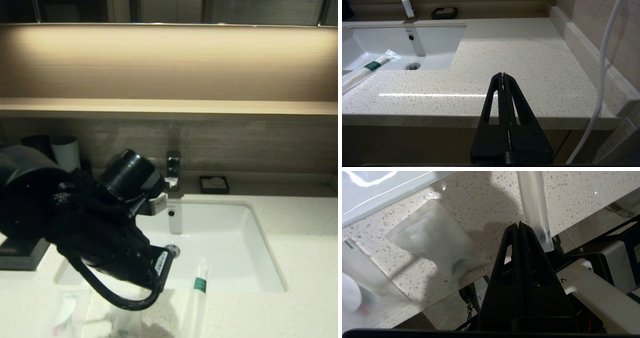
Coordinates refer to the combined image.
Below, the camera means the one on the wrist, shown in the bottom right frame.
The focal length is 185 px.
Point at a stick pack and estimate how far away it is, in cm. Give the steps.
Position in the image: (532, 192)
Opposite edges: (522, 195), (544, 191)
Span in the image = √((544 - 522)² + (195 - 191)²) = 22 px
Real span ≈ 2.7 cm
Depth = focal length · real span / span in the image = 185 · 2.7 / 22 = 22.7 cm
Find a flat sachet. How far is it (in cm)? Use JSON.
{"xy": [435, 239], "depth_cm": 19.0}
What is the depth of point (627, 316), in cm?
24.2
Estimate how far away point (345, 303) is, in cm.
19.4
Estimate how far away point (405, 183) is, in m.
0.18
